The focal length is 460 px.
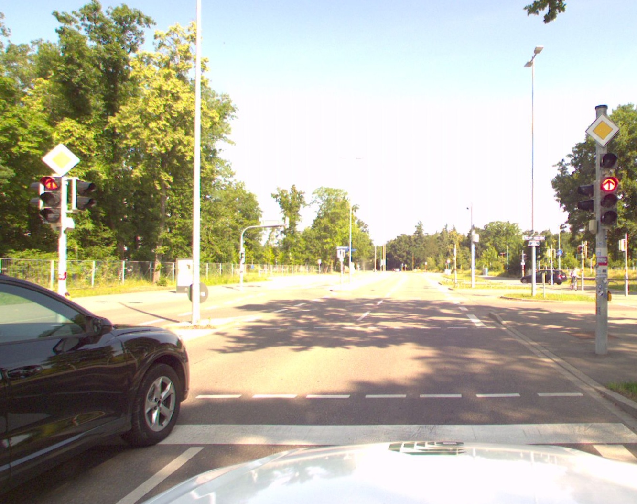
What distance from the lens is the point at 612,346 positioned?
751cm

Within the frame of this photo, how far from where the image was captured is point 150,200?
44.7 metres

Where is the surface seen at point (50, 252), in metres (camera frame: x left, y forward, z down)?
(17.92, 37.26, 0.08)

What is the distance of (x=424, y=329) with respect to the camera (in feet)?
36.5

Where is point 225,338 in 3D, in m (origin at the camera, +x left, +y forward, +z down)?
(1.96, 11.13, 1.93)

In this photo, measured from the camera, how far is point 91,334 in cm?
385

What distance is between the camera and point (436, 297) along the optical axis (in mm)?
22837

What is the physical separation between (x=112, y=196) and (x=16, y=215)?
19.5ft

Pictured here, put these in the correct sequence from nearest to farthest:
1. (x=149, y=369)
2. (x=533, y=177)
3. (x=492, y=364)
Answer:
(x=149, y=369), (x=492, y=364), (x=533, y=177)

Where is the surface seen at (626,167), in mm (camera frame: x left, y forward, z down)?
(-31434, 42145, -8659)

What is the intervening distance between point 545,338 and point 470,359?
2760 mm

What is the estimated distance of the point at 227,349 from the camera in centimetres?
963

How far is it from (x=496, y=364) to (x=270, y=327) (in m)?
7.22

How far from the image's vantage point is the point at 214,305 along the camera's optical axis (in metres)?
23.1

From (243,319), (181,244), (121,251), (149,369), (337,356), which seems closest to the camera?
(149,369)

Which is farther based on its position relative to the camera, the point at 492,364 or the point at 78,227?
the point at 78,227

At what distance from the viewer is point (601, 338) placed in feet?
27.6

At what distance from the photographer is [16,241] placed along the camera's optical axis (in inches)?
1429

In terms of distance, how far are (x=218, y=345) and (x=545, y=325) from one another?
7.71m

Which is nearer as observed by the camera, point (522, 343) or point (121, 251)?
point (522, 343)

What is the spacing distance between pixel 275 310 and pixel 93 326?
14.4 metres

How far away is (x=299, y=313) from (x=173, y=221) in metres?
36.5

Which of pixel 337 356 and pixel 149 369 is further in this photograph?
pixel 337 356
